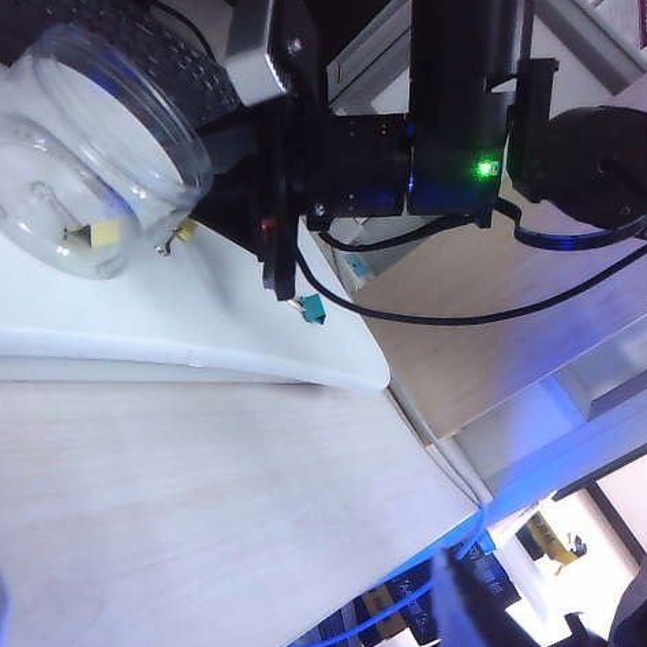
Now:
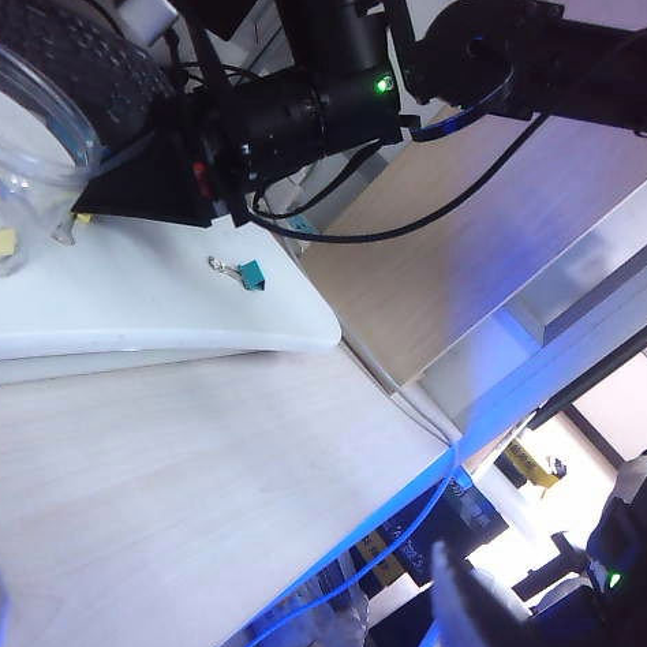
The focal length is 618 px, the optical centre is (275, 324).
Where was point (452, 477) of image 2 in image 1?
[476, 539]
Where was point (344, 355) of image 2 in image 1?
[386, 399]
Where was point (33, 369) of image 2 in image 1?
[108, 370]
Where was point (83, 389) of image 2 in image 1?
[147, 397]
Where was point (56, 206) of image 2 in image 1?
[162, 220]
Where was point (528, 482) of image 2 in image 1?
[546, 556]
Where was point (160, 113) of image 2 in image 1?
moved
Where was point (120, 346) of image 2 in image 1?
[192, 360]
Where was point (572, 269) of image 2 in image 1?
[628, 347]
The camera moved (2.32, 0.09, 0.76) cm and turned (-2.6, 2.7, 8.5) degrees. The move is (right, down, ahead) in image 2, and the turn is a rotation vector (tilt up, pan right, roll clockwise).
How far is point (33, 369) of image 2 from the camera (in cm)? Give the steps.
Same point in image 1: (108, 370)
Lens distortion: small
With the camera's turn undone = (108, 370) rotated by (2.6, -2.7, -8.5) degrees = (84, 369)
Parallax in x = 84 - 33 = 51 px
Pixels from centre = 84 - 275 = -191 px
Depth = (focal length * move right - pixels from centre * move ahead) / parallax = (618 * 2.32 - (-191) * 0.76) / 51 = (1433.76 - (-145.16)) / 51 = 1578.92 / 51 = 31.0 cm
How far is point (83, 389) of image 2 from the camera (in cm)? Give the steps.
Same point in image 1: (147, 397)
Lens distortion: small
With the camera's turn undone = (147, 397) rotated by (2.6, -2.7, -8.5) degrees = (127, 390)
Parallax in x = 127 - 83 = 44 px
Pixels from centre = 127 - 275 = -148 px
Depth = (focal length * move right - pixels from centre * move ahead) / parallax = (618 * 2.32 - (-148) * 0.76) / 44 = (1433.76 - (-112.48)) / 44 = 1546.24 / 44 = 35.1 cm
